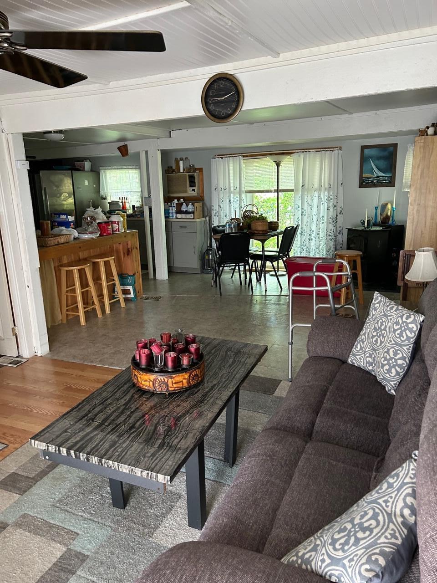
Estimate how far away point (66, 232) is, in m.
5.028
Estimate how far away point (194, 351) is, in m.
2.391
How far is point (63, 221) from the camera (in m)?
5.556
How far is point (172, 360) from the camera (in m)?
2.104
